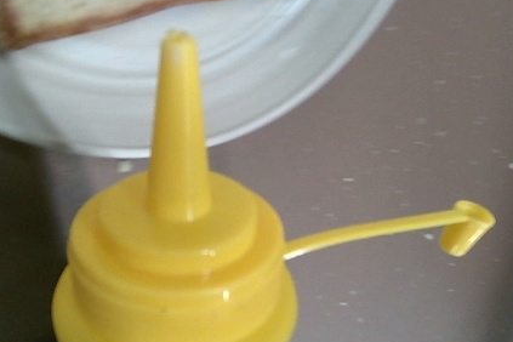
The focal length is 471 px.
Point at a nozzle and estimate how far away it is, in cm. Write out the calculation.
Position in the image: (177, 72)
Opposite edges: (180, 32), (180, 221)
Apparent size = 221 - 32 = 189 px
Real size ≈ 3.2 cm
Depth = focal length × real size / apparent size = 471 × 3.2 / 189 = 8.0 cm
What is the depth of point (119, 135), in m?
0.15
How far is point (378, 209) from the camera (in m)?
0.29
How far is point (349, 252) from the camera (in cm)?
29.5
